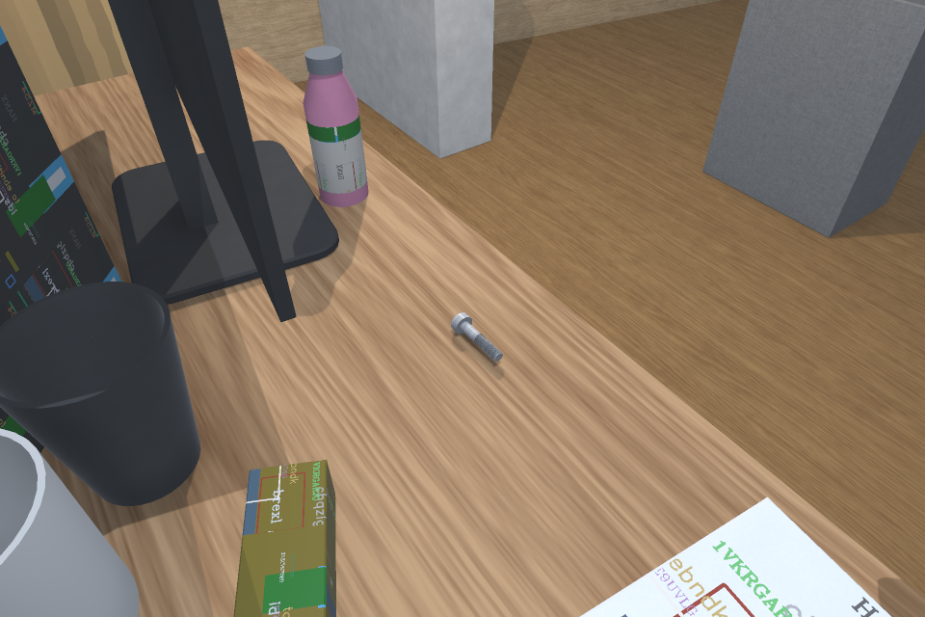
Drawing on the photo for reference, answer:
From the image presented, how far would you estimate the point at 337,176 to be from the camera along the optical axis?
0.589 m

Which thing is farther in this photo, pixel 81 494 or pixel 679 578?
pixel 81 494

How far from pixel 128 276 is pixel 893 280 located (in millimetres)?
1984

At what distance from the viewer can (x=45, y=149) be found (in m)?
0.404

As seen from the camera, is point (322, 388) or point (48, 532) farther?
point (322, 388)

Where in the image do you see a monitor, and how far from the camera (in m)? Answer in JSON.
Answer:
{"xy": [205, 230], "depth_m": 0.567}

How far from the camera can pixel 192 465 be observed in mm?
394

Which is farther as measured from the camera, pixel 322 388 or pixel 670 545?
pixel 322 388

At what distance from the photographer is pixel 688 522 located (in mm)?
370

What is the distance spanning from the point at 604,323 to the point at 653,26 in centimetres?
230.0

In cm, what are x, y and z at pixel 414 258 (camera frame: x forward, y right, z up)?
(55.2, -4.1, 4.2)

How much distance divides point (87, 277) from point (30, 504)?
0.180m

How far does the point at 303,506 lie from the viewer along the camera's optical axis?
338 millimetres

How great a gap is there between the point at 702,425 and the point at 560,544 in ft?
0.427

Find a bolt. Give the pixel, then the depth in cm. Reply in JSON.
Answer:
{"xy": [466, 328], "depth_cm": 47.3}

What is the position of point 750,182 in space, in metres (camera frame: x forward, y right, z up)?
(2.131, 0.948, 0.414)

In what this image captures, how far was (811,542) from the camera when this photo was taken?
15.6cm

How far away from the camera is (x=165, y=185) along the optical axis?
623mm

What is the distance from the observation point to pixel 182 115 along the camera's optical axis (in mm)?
507
